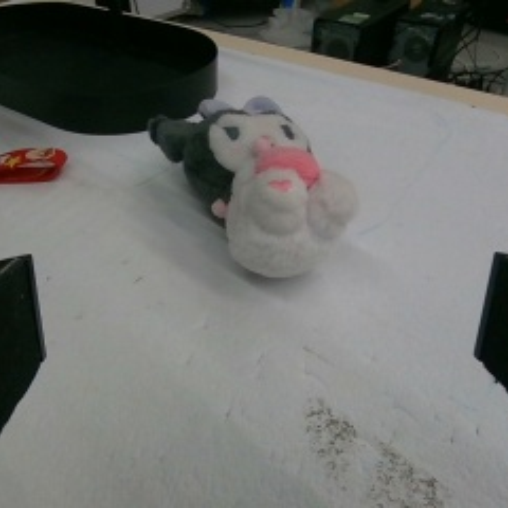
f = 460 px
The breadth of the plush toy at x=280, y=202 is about 5.7 cm.
